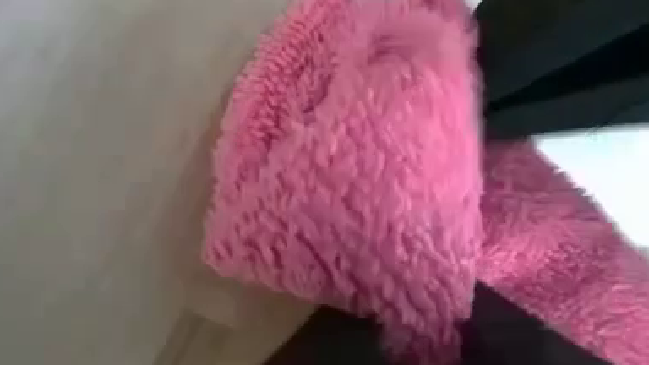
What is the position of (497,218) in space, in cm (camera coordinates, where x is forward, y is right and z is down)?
(10.6, 3.4, 0.7)

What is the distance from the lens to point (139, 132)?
70 mm

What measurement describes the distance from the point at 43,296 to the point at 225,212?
24 millimetres

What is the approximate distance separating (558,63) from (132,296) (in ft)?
0.260

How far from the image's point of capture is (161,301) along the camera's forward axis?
72 millimetres

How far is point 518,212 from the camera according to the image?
107 mm

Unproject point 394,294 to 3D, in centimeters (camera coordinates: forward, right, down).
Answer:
(7.7, 1.0, 1.6)

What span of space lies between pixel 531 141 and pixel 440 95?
0.154ft

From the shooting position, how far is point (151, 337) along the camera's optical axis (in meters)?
0.070

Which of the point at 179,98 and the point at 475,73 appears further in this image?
the point at 475,73

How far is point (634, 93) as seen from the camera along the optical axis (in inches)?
3.81

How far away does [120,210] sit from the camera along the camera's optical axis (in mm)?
69

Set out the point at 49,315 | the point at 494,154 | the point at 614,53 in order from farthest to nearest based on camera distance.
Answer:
the point at 494,154 > the point at 614,53 > the point at 49,315

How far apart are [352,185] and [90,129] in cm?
3.3

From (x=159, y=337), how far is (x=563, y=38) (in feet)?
0.263

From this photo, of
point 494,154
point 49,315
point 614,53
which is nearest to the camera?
point 49,315

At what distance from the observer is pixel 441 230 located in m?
0.078

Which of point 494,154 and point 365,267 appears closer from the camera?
point 365,267

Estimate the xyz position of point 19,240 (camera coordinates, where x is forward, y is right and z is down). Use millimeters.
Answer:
(62, -33, 6)

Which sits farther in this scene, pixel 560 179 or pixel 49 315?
pixel 560 179

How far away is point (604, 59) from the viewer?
3.70 inches

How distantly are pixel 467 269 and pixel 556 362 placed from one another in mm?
19

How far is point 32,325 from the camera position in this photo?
0.063 meters
